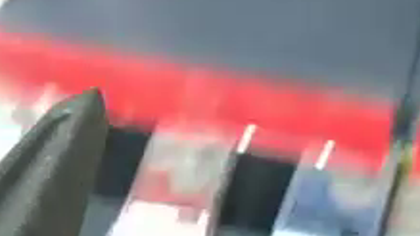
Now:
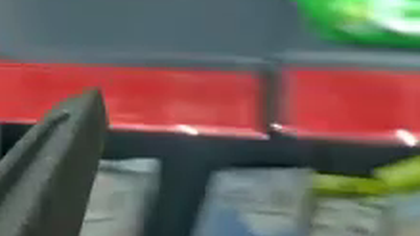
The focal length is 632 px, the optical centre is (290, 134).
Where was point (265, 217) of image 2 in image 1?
[356, 187]
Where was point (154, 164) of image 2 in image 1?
hidden
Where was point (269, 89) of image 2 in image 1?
[397, 126]
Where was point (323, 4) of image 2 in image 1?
out of view
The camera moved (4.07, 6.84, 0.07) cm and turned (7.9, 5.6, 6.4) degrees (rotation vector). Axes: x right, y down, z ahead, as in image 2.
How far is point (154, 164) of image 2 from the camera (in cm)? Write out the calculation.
In image 1: hidden, so can't triangulate
Depth by eye ≈ 82.6 cm
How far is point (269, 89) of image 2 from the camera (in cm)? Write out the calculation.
In image 1: (397, 126)
Lens distortion: small
Corrected for the turn = (397, 126) rotated by (-7.9, -5.6, -6.4) degrees = (338, 205)
Parallax in y = 205 − 89 = 116 px
Pixels from centre = 205 − 134 = 71 px
Depth = (focal length × move down − pixels from centre × move ahead) / parallax = (632 × 6.84 − 71 × 0.07) / 116 = (4322.88 − 4.97) / 116 = 4317.91 / 116 = 37.2 cm
